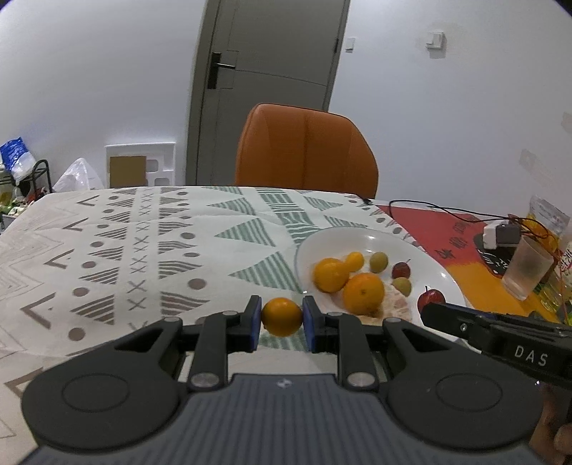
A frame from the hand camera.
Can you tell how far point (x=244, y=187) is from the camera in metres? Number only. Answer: 0.495
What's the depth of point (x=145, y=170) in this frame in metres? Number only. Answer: 1.420
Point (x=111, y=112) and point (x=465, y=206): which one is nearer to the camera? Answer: point (x=465, y=206)
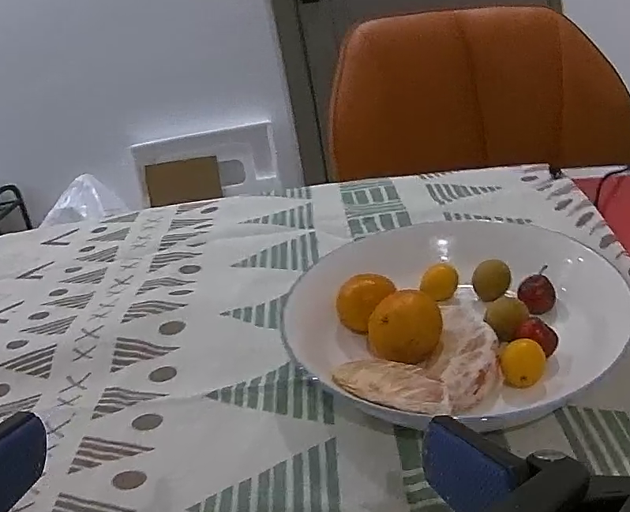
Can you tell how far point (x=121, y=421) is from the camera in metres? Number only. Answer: 0.324
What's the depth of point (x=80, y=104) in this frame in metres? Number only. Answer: 1.777
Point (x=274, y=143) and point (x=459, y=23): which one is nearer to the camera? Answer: point (x=459, y=23)
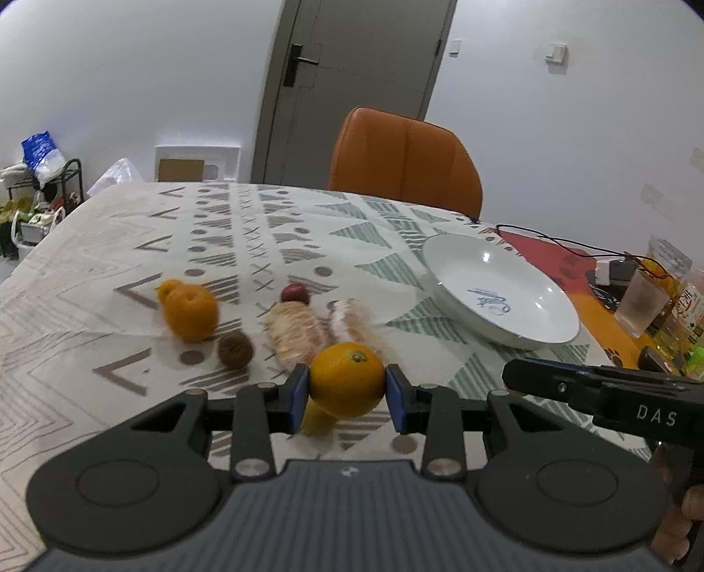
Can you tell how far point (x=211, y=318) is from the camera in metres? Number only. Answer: 0.212
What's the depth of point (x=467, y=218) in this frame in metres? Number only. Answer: 0.612
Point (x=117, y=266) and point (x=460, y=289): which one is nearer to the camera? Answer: point (x=117, y=266)
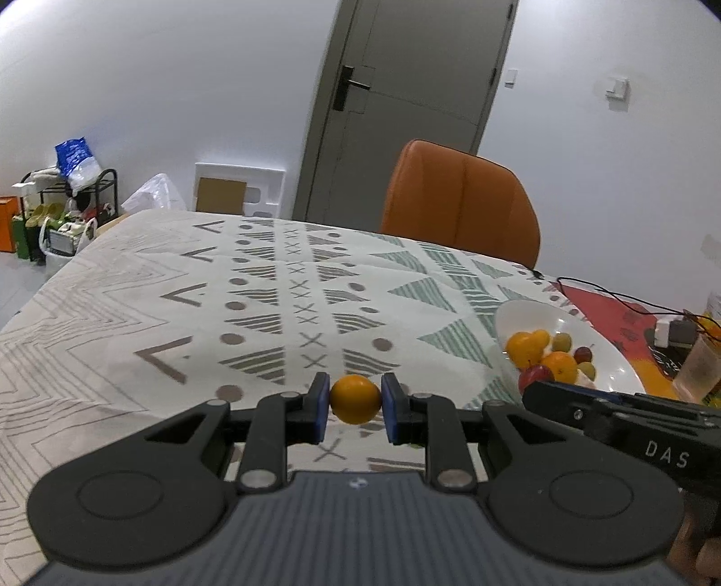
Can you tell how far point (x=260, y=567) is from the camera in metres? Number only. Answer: 0.036
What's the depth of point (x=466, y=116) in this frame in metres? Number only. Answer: 1.495
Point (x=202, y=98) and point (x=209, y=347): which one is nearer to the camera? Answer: point (x=209, y=347)
